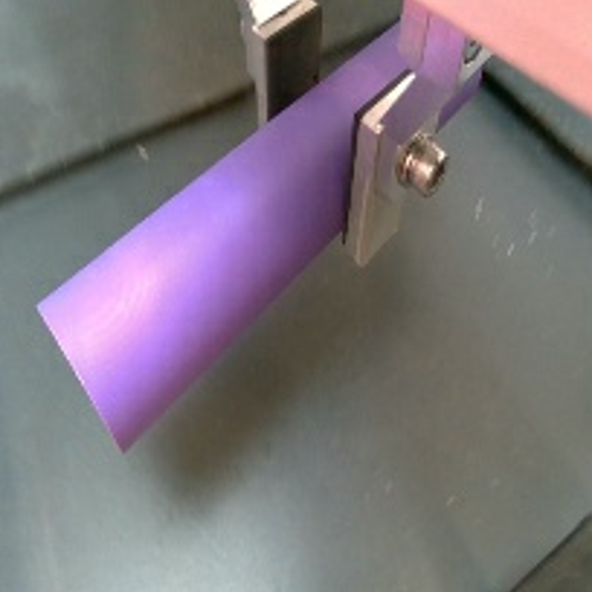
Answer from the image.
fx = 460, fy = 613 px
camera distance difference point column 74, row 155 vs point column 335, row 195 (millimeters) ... 91
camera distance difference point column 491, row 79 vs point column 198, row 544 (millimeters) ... 103
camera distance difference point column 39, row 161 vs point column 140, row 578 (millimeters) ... 72
